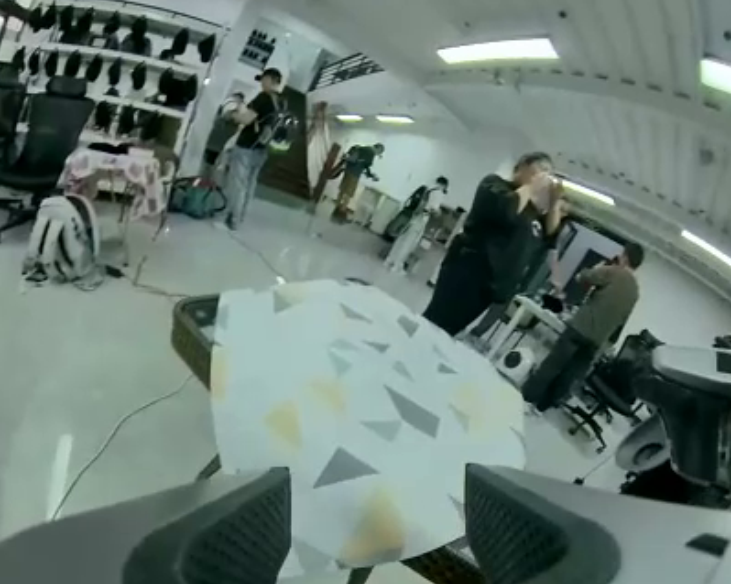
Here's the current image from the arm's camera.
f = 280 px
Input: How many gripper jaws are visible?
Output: There are two gripper jaws visible.
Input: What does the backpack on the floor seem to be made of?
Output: Fabric, it seems.
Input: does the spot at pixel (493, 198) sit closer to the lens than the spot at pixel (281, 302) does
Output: no
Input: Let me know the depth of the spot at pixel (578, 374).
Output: 189.4cm
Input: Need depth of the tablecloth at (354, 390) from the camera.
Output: 41.5cm
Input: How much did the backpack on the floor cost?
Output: Can't tell from the photo.
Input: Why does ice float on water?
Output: Ice floats because it is less dense than liquid water.
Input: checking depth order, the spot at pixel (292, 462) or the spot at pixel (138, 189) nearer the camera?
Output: the spot at pixel (292, 462)
